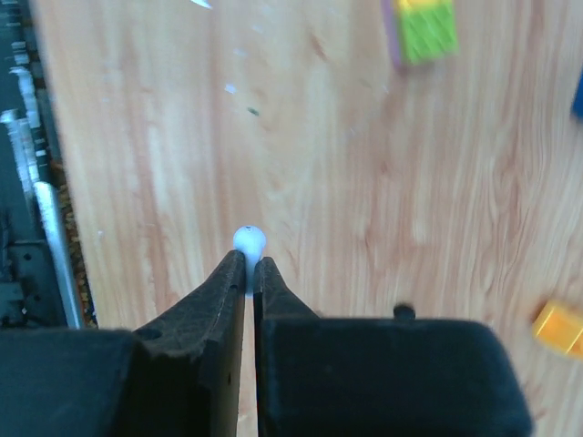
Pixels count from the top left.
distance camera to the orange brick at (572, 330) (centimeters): 35
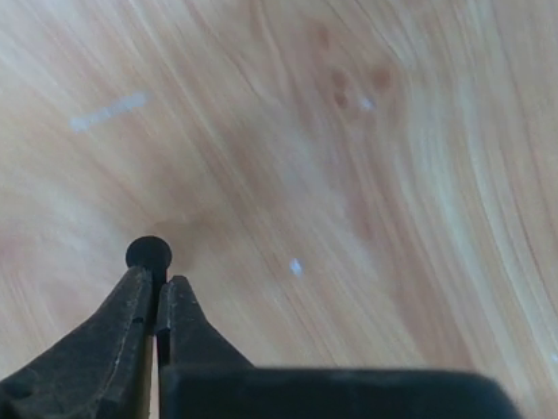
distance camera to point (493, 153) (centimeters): 17
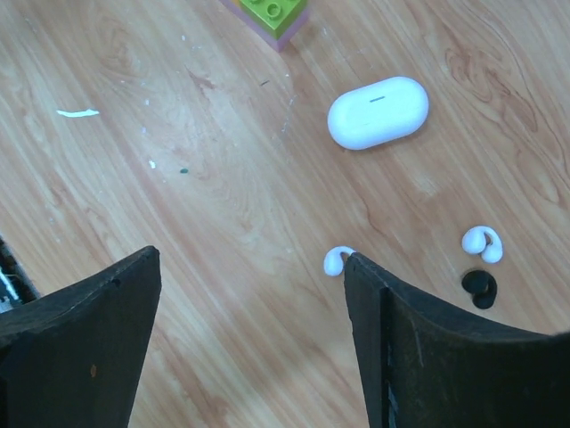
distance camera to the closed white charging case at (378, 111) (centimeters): 25
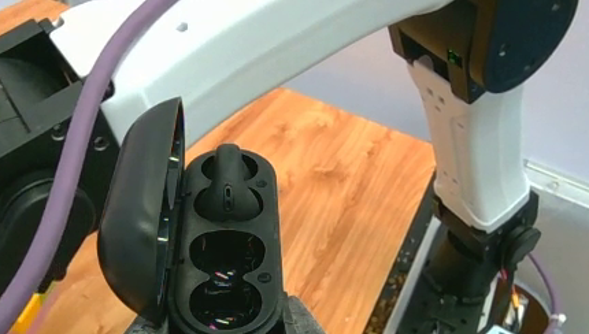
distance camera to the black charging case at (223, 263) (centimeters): 13
